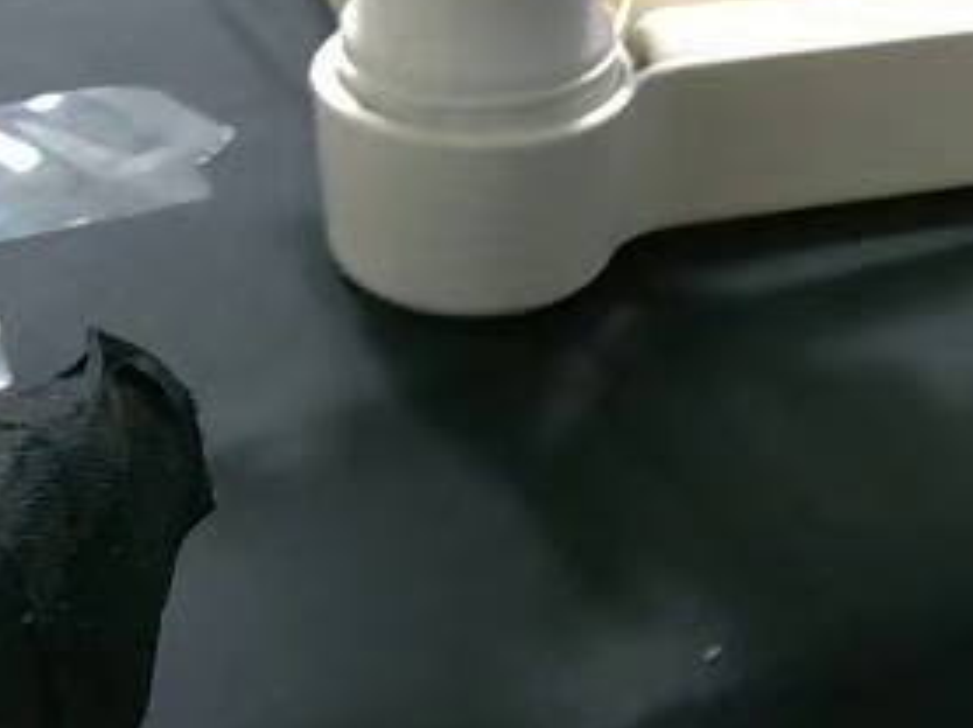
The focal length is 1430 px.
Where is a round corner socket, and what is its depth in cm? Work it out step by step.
Pixel: (460, 222)
Opposite edges: (324, 173), (632, 180)
Size in the image = sqrt((632 - 324)**2 + (180 - 173)**2) = 308 px
True size ~ 5.3 cm
Distance = focal length * true size / size in the image = 1430 * 5.3 / 308 = 24.6 cm
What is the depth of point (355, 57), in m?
0.240
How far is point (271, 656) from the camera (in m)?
0.185
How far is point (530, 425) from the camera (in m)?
0.226
